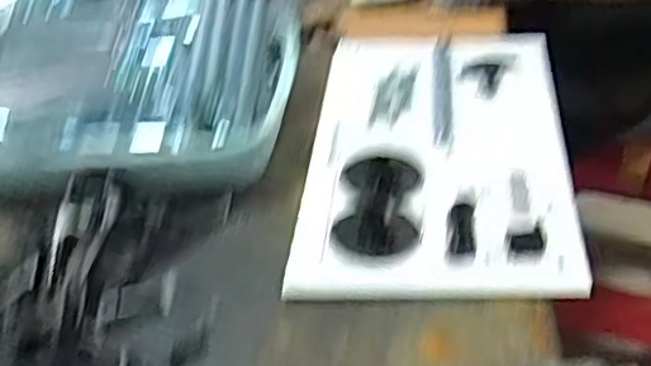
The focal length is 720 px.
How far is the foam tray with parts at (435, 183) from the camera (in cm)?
67.3
